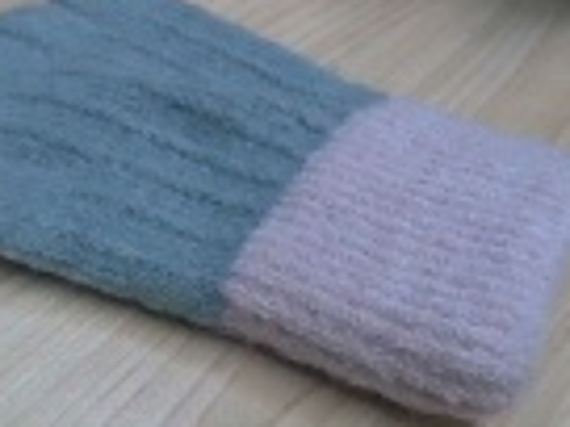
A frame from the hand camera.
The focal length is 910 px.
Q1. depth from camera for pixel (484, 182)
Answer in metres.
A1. 0.189 metres

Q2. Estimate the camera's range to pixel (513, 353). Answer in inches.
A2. 6.2 inches

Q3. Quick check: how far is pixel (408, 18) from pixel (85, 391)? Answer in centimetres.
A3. 17.5 centimetres

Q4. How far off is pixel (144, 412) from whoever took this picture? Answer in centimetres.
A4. 15.7 centimetres

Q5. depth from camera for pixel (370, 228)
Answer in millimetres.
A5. 177 millimetres

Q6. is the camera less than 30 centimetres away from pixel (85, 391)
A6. yes

